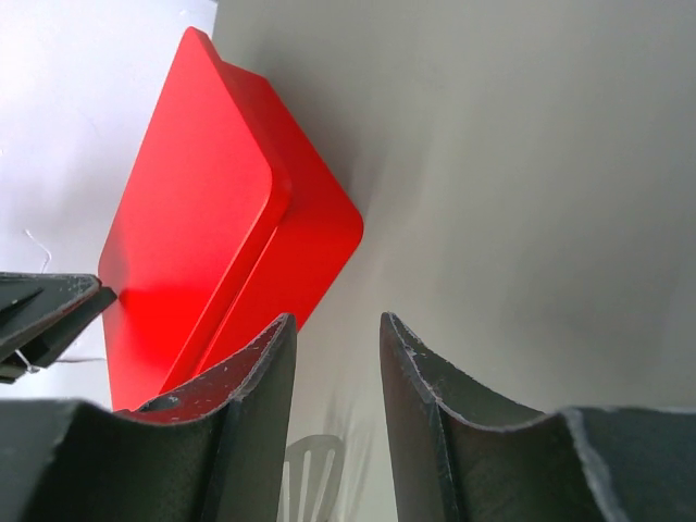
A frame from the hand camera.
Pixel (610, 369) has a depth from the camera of 135 mm.
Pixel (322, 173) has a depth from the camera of 252 mm.
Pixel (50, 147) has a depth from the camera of 432 mm.
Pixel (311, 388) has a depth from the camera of 256 mm.
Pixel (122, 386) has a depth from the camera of 306 mm.
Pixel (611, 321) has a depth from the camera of 136 mm.
